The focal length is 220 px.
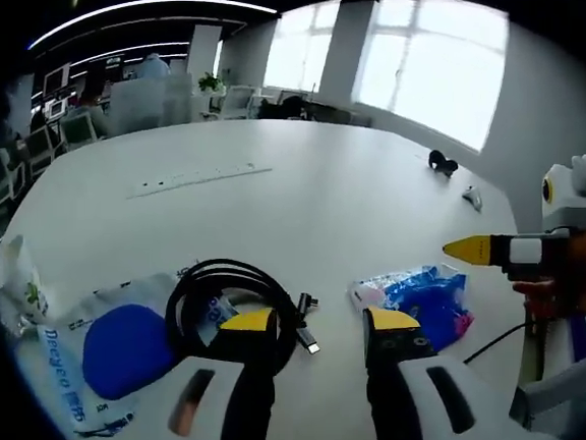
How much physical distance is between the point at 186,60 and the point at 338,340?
5.645 meters

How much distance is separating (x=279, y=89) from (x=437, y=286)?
4153 mm

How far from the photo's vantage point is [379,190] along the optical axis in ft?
1.482

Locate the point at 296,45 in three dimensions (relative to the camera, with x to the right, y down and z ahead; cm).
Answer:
(-2.6, -307.3, 289.4)

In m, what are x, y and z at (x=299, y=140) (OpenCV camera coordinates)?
(0.020, -0.276, 0.712)

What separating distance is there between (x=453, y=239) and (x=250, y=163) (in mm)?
454

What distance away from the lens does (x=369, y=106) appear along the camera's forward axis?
2272mm

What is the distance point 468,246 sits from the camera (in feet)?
0.380

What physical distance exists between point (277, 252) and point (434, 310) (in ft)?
0.626

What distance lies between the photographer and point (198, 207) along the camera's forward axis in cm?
30.2

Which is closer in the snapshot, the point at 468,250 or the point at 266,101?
the point at 468,250

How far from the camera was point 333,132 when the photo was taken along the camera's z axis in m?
0.942

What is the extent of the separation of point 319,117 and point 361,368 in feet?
8.854

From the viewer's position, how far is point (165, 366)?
0.370 feet

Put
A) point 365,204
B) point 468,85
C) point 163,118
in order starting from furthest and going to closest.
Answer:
point 468,85 > point 163,118 > point 365,204

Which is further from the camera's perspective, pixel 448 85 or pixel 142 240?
pixel 448 85

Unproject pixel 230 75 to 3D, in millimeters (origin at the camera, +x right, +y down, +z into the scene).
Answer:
(-1758, -3788, 4635)

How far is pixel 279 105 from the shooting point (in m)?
2.304

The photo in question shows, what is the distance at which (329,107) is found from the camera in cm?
228.3

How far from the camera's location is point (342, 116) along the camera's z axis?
2160mm

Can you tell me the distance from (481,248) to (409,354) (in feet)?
0.356

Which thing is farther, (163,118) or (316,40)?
(316,40)

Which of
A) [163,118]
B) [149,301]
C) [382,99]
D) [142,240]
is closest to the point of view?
[149,301]
